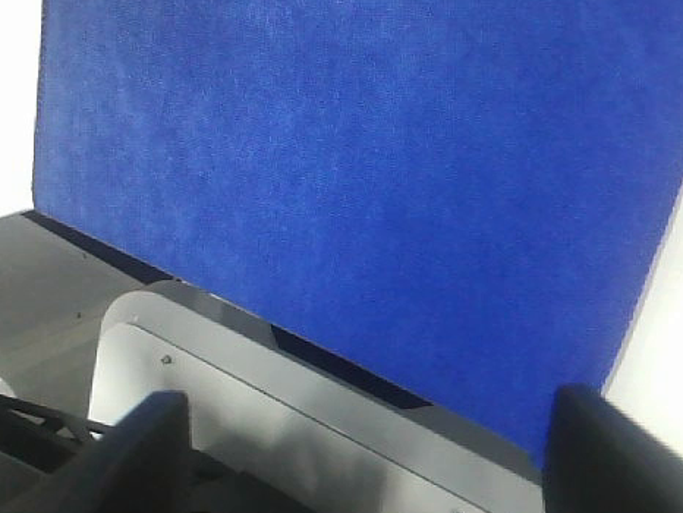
deeper object, pixel (657, 24) vs pixel (205, 424): Pixel (205, 424).
depth to pixel (109, 466): 0.091m.
pixel (676, 378) camera range: 0.294m.
camera-to-pixel (339, 327) distance: 0.357m.
3D dist pixel (657, 24) to pixel (312, 79): 0.145m.
